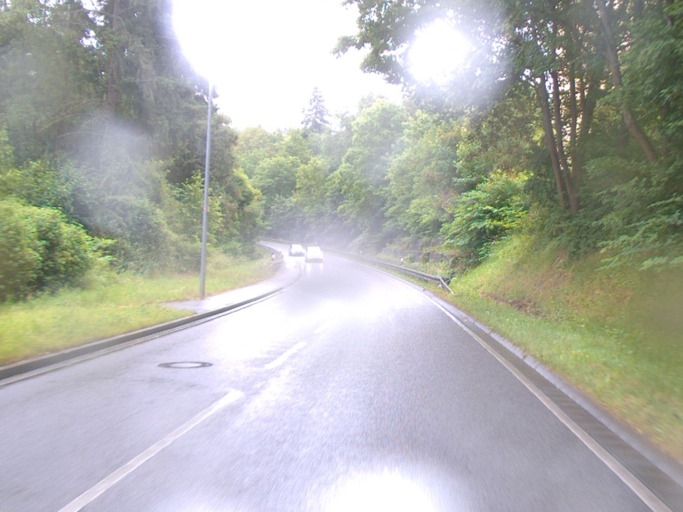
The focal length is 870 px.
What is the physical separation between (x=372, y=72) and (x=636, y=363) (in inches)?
910

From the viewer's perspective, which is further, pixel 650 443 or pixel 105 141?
pixel 105 141

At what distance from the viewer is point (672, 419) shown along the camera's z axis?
747 centimetres

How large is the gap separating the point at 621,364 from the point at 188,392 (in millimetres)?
5324

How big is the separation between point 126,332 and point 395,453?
409 inches

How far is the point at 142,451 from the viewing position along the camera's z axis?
712cm

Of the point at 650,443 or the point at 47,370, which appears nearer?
the point at 650,443

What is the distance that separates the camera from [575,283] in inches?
1002

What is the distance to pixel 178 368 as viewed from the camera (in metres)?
12.1

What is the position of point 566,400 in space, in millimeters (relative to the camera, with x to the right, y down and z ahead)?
(2548, 1571, 9664)

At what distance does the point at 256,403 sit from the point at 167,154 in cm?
4382

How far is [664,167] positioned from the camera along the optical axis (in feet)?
65.4

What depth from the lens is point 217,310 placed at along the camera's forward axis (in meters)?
23.7

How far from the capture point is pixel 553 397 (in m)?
9.83

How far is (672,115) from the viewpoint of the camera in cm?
1815

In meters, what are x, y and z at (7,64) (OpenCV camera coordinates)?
(-19.74, -10.83, 53.75)

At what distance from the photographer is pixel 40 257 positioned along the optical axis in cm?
2312

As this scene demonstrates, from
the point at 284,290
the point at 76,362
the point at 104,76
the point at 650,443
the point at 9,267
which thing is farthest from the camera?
the point at 104,76

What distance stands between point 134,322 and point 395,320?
7081 mm

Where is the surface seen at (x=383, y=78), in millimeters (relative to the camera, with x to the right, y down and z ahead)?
(1570, -6337, 32490)

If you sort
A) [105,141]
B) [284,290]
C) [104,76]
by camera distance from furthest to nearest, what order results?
[105,141] → [104,76] → [284,290]

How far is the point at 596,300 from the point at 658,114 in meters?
4.97

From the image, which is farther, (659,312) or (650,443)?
(659,312)
